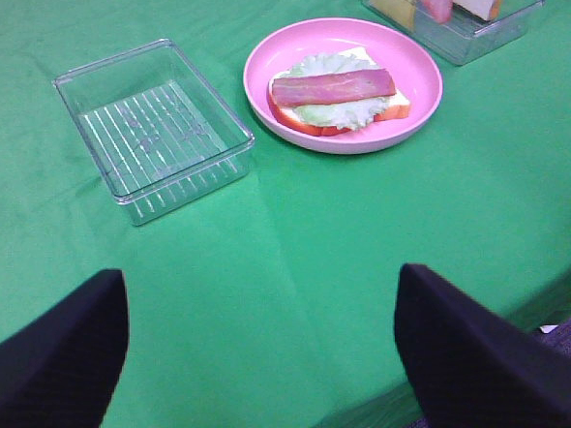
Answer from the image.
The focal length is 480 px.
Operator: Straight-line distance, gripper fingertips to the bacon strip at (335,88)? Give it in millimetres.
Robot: 405 millimeters
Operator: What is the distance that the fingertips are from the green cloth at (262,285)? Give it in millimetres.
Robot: 278 millimeters
